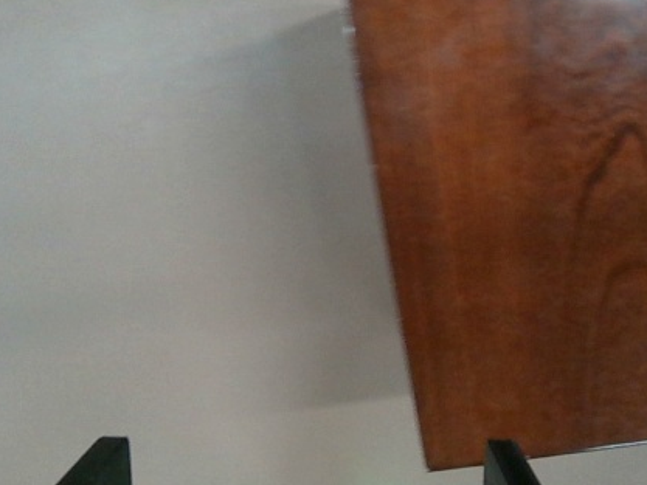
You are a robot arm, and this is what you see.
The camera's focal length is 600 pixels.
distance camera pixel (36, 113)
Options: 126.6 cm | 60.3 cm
60.3 cm
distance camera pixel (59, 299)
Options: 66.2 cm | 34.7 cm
66.2 cm
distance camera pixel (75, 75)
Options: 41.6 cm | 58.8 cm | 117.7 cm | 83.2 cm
58.8 cm
